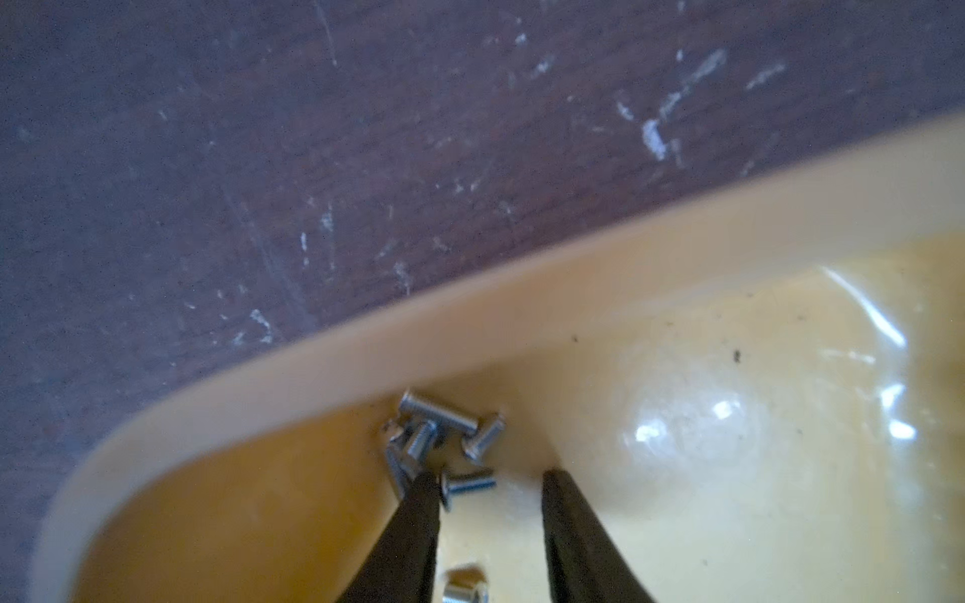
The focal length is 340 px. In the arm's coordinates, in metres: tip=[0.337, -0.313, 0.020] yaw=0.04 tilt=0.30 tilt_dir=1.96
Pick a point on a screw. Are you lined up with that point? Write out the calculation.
Screw: at (477, 444)
Where the gripper would land: (486, 487)
Gap right in the picture ≈ -0.002 m
Gap up in the picture ≈ 0.013 m
Picture right, in the arm's axes = (cos(yaw), sin(yaw)) = (cos(0.04), sin(0.04)) = (0.999, 0.040)
Picture up, in the arm's axes = (-sin(yaw), cos(yaw)) = (-0.040, 0.999)
Move = gap right × picture right + gap up × picture up = -0.002 × (0.999, 0.040) + 0.013 × (-0.040, 0.999) = (-0.003, 0.013) m
Goal = tip + move = (0.337, -0.313) + (-0.003, 0.013) = (0.334, -0.300) m
Length of the move = √((-0.003)² + 0.013²) = 0.013 m
Lined up (within 0.02 m)? 0.013 < 0.02, so yes
